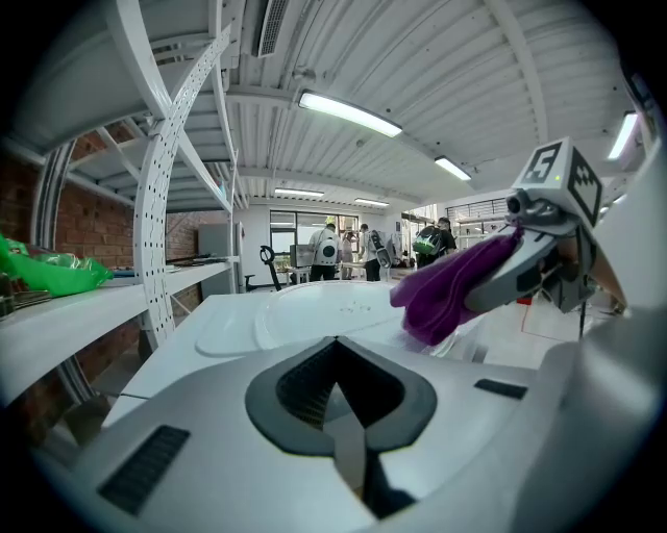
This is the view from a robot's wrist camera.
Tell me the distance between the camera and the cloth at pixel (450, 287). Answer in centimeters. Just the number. 12
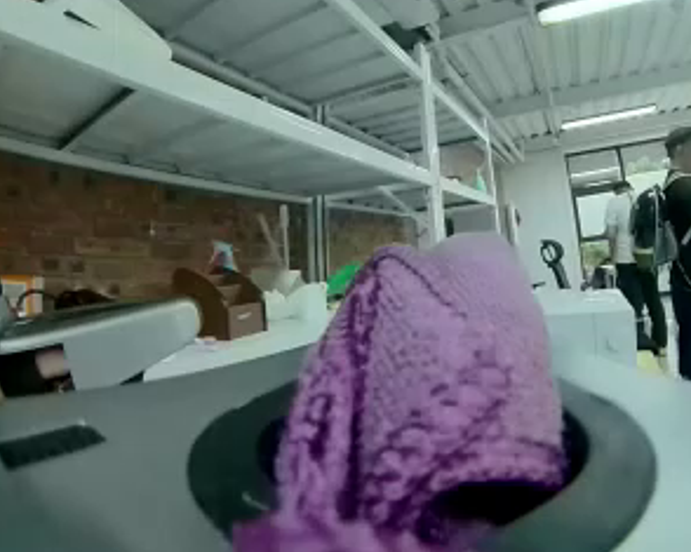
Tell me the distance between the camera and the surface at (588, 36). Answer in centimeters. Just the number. 214
